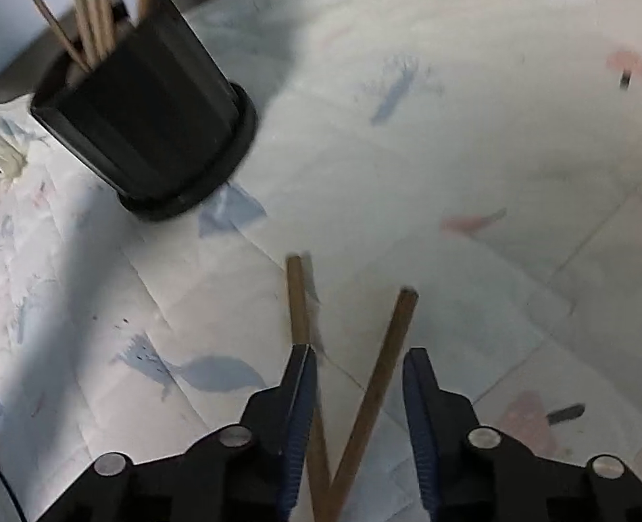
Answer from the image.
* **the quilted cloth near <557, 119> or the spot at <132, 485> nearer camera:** The spot at <132, 485>
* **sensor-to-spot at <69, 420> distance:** 9 inches
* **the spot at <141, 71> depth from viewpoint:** 7 inches
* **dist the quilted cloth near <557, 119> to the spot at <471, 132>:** 2 inches
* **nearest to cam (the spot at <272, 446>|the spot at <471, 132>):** The spot at <272, 446>
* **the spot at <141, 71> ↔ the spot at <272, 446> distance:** 7 inches
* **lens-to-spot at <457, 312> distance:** 6 inches
